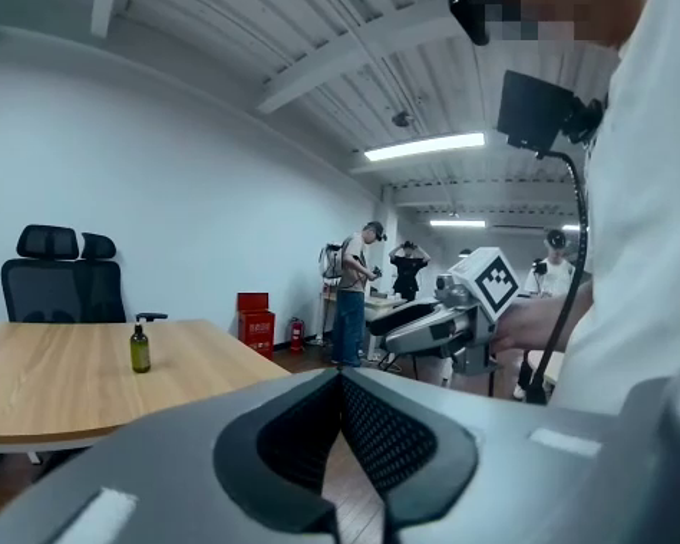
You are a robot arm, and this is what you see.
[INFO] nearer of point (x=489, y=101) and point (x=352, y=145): Point (x=489, y=101).
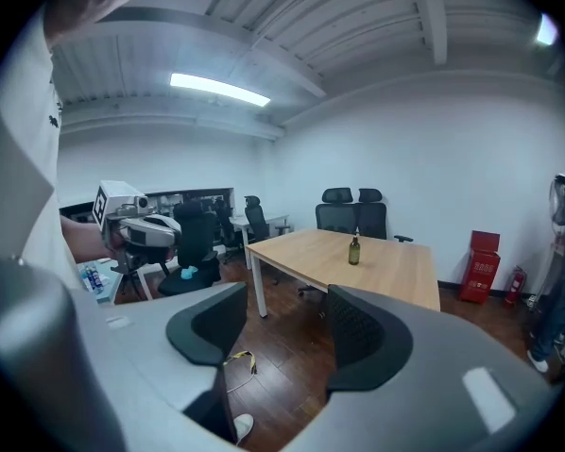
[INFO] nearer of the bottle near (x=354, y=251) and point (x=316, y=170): The bottle near (x=354, y=251).
